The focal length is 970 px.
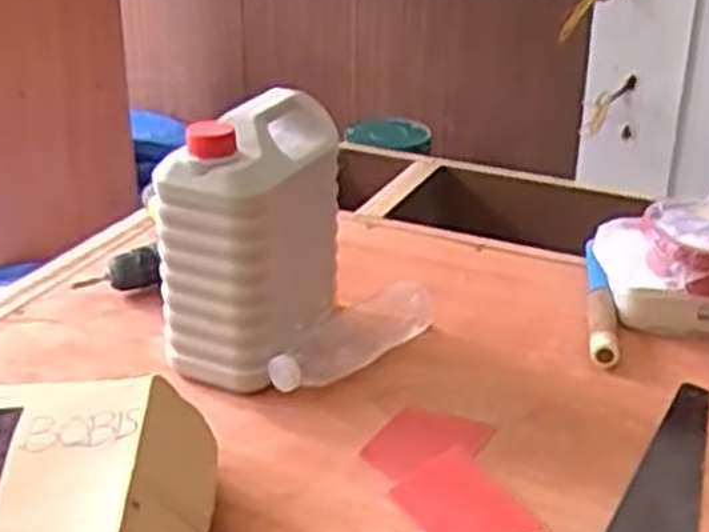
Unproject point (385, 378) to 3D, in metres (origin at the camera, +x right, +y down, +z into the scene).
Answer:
(0.029, 0.102, 0.893)

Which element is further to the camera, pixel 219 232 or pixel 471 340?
pixel 471 340

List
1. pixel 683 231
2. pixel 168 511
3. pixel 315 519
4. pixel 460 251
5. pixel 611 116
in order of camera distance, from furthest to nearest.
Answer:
pixel 611 116, pixel 460 251, pixel 683 231, pixel 315 519, pixel 168 511

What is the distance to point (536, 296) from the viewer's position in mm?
1015

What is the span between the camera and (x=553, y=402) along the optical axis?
85.7 cm

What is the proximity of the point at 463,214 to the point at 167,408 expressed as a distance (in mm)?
691

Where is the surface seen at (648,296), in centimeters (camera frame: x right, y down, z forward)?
(28.5, 3.0, 93.5)

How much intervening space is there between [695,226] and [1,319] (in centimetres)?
68.7

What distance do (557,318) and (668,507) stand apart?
0.272 meters

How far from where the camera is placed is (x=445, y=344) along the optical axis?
94.5 cm

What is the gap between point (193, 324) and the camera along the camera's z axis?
2.847 ft

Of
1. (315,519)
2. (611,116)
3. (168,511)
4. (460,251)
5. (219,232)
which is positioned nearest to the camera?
(168,511)

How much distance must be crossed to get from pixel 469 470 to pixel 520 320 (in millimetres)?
242

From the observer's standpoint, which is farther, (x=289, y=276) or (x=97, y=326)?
(x=97, y=326)

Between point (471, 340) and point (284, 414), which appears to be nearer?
point (284, 414)

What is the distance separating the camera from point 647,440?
813 mm

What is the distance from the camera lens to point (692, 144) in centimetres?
177.9

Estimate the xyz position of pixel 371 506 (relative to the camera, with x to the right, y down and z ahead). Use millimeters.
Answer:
(13, 182, 746)

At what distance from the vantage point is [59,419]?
2.349ft

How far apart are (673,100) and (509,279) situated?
35.39 inches

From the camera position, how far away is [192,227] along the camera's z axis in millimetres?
823

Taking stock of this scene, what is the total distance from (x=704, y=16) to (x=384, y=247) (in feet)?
2.931

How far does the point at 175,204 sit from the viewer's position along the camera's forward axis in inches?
32.22
